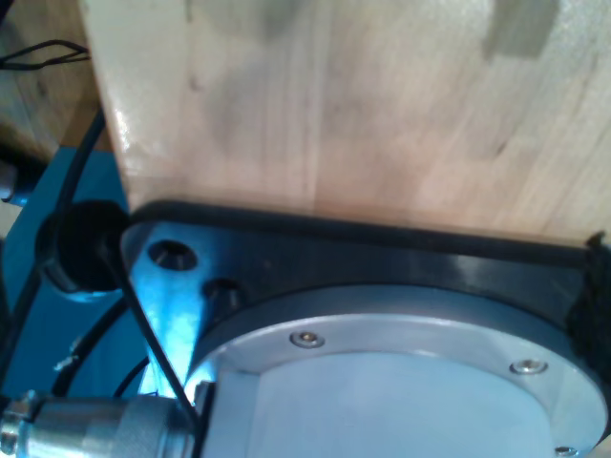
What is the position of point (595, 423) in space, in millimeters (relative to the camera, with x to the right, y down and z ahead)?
(81, 53, 162)

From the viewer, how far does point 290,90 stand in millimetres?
110

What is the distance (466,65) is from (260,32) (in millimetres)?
37

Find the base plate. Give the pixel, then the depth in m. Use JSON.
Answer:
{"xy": [381, 267], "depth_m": 0.139}

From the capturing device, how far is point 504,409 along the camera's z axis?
137 millimetres

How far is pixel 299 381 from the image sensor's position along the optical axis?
0.139 meters

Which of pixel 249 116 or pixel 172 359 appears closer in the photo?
pixel 249 116

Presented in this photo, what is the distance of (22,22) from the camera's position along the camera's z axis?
46.59 inches

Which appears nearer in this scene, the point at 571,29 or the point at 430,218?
the point at 571,29

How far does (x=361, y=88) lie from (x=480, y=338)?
6.5cm

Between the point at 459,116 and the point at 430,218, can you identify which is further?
the point at 430,218

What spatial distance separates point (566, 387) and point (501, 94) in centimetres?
8.2

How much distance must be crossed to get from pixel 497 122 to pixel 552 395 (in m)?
0.080

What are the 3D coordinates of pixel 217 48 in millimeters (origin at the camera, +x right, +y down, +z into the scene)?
(-16, -33, 106)

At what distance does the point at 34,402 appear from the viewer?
0.159m

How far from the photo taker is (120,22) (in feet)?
0.343

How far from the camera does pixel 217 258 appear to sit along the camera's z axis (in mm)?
145

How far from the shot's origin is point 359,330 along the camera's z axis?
0.137 meters
